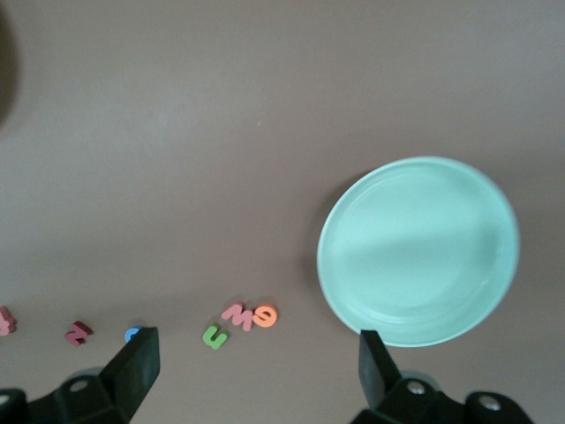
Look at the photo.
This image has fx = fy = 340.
(1) What's the straight-line gap from fingertip to the blue plate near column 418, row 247? Use millimetres.
Solution: around 248 millimeters
